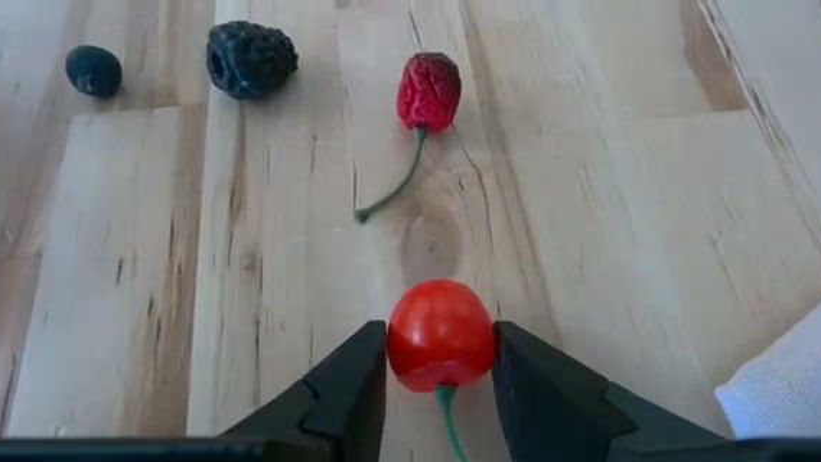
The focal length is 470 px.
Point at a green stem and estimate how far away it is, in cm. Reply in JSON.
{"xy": [462, 448], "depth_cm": 11.3}
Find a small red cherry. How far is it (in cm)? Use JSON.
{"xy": [442, 332], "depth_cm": 9.4}
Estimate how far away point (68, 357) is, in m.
0.12
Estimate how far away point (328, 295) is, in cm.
12.8
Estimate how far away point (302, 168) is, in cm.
14.3
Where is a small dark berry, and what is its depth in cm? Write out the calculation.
Pixel: (93, 71)
Endpoints: (87, 93), (99, 46)
Size in the image = √((99 − 87)² + (93 − 46)²) = 49 px
Actual size ≈ 1.5 cm
Depth = focal length × actual size ÷ size in the image = 470 × 1.5 ÷ 49 = 14.4 cm
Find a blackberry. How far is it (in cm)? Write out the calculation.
Pixel: (251, 58)
Endpoints: (207, 59), (297, 59)
Size in the image = 297 − 207 = 90 px
Actual size ≈ 2.7 cm
Depth = focal length × actual size ÷ size in the image = 470 × 2.7 ÷ 90 = 14.1 cm
